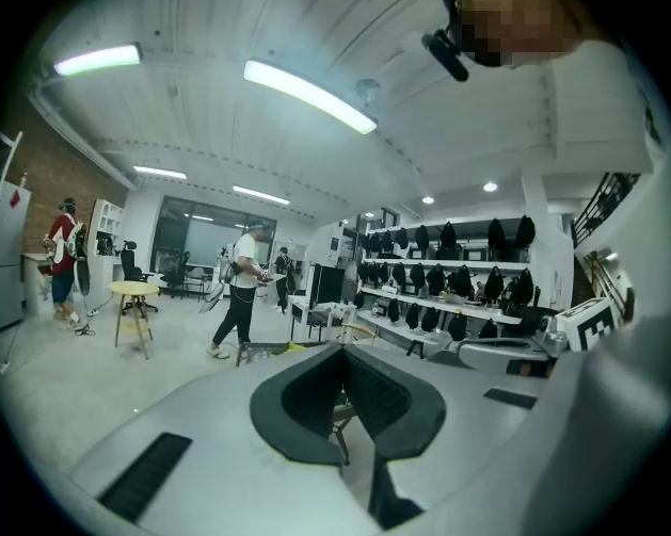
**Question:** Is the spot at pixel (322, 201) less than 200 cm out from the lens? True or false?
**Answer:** False

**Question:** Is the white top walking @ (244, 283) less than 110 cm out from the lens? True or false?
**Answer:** False

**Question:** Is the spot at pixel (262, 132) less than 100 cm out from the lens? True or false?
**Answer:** False

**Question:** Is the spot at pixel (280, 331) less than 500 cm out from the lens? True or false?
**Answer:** True

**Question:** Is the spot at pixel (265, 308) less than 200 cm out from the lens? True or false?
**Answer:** False

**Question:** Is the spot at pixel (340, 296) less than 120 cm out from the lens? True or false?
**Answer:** False

